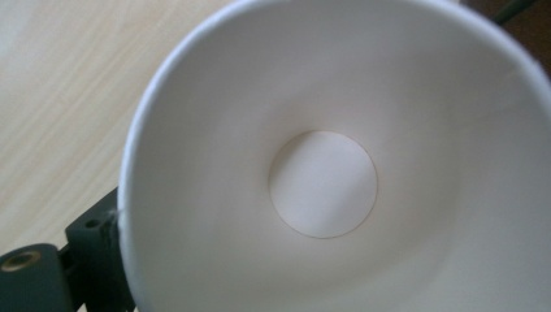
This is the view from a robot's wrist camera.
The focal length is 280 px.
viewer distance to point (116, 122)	18.2 cm
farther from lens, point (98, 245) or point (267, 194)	point (267, 194)
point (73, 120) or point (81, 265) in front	point (81, 265)
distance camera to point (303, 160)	16.3 cm
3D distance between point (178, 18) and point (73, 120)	9.7 cm
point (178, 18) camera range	17.9 cm
